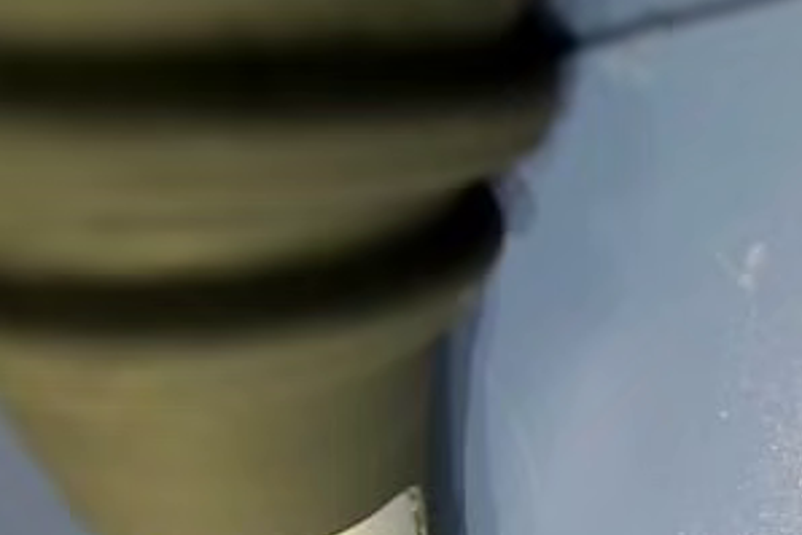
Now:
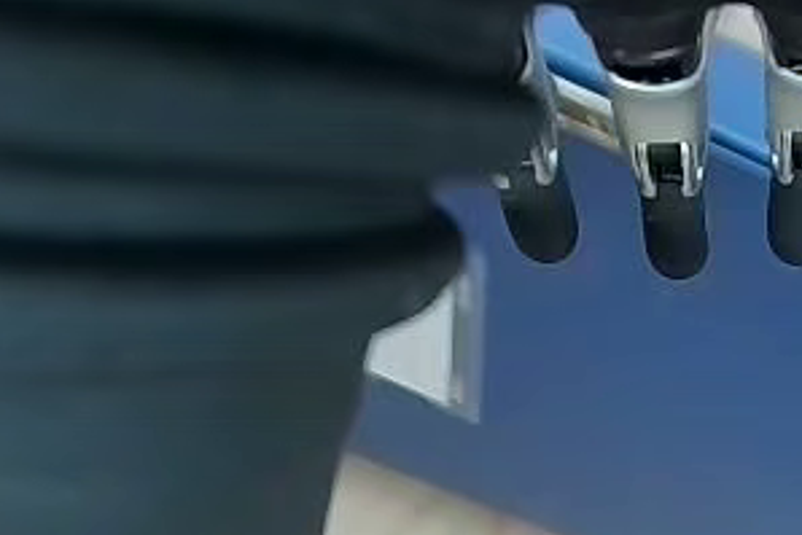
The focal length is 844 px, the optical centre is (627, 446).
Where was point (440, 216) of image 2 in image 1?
on the gripper
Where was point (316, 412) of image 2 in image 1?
on the gripper
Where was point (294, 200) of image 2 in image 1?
on the gripper
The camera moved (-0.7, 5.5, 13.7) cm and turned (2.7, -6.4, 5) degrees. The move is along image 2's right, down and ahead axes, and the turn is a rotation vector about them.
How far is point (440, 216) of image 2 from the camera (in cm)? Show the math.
Match in image 1: it moves with the camera, so can't triangulate
Depth ≈ 6.2 cm
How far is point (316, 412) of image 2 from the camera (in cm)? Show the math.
Match in image 1: it moves with the camera, so can't triangulate
Depth ≈ 6.1 cm
